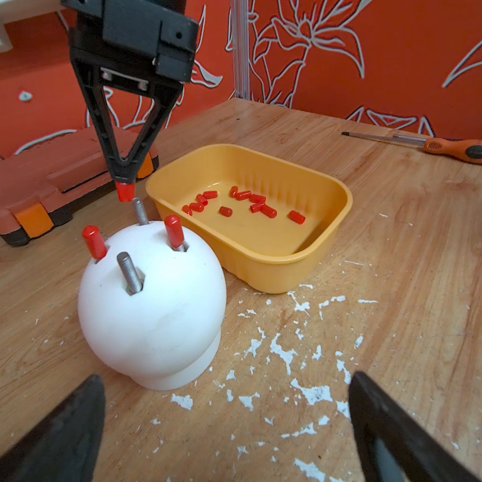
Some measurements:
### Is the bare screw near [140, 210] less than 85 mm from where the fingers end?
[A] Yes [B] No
B

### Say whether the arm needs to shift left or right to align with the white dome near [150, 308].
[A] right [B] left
B

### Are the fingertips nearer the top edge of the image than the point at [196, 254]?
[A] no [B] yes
A

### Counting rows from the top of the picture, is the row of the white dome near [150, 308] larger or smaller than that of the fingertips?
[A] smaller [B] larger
A

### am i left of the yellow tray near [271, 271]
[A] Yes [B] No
A

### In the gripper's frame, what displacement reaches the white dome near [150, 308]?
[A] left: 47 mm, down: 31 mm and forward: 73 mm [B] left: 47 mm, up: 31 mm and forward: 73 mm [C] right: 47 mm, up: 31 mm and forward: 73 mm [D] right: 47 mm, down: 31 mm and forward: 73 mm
A

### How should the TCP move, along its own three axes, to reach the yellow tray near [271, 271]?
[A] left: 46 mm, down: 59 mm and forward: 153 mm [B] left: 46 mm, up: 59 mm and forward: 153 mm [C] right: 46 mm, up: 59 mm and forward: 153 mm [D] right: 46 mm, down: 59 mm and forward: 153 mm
D

